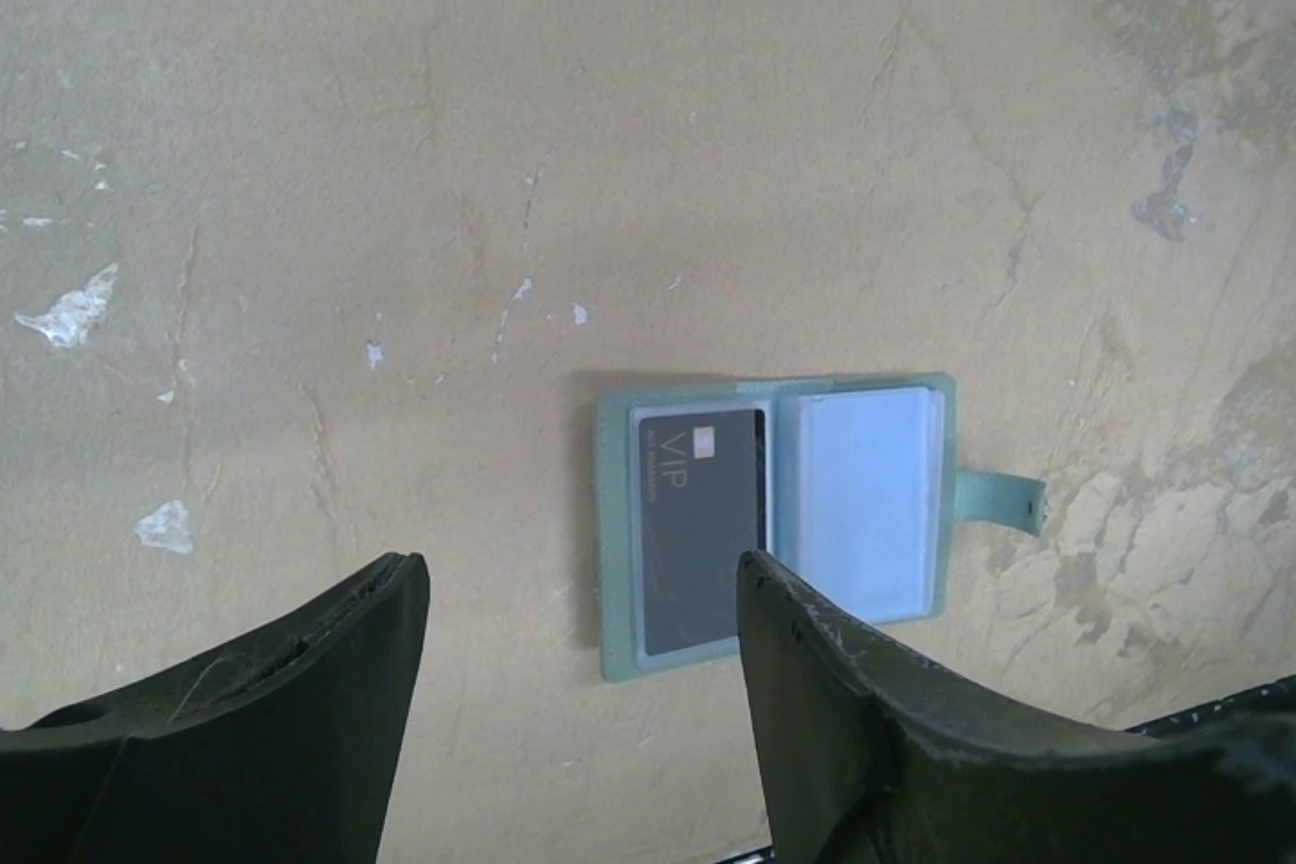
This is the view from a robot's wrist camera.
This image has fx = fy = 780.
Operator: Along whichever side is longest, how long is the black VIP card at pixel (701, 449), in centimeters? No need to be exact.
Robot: 8 cm
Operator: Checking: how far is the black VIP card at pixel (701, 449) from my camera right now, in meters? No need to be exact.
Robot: 0.28 m
